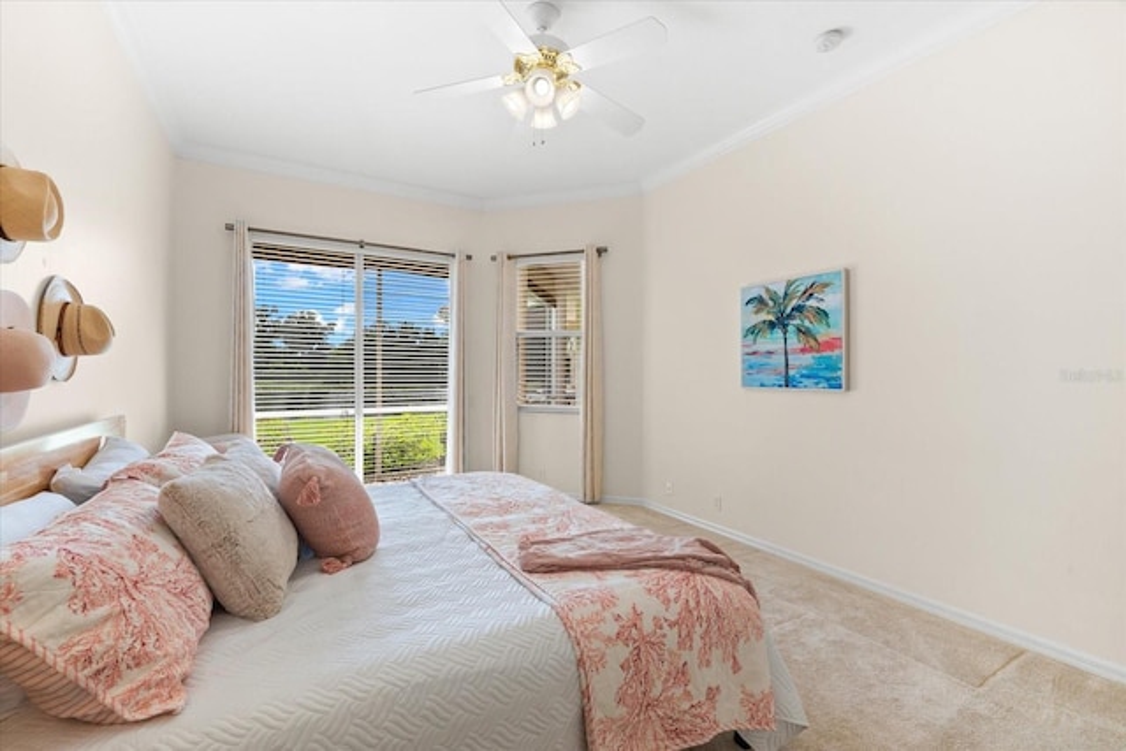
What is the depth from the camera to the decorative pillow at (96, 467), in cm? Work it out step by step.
Edges: (58, 494), (134, 442)
True size across the line of sight ≈ 29.4 cm
Apparent size = √((134 − 58)² + (494 − 442)²) = 92 px
Focal length ≈ 530 px
Depth = focal length × true size ÷ apparent size = 530 × 29.4 ÷ 92 = 169.4 cm
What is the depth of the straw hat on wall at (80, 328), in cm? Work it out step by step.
Edges: (59, 275), (59, 382)
True size across the line of sight ≈ 35.5 cm
Apparent size = 382 − 275 = 107 px
Depth = focal length × true size ÷ apparent size = 530 × 35.5 ÷ 107 = 175.8 cm
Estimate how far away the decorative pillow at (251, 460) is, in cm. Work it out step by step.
Edges: (206, 437), (277, 488)
True size across the line of sight ≈ 31.6 cm
Apparent size = √((277 − 206)² + (488 − 437)²) = 87 px
Depth = focal length × true size ÷ apparent size = 530 × 31.6 ÷ 87 = 192.5 cm
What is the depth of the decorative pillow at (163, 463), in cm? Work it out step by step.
Edges: (109, 486), (190, 434)
True size across the line of sight ≈ 32.5 cm
Apparent size = √((190 − 109)² + (486 − 434)²) = 96 px
Depth = focal length × true size ÷ apparent size = 530 × 32.5 ÷ 96 = 179.4 cm
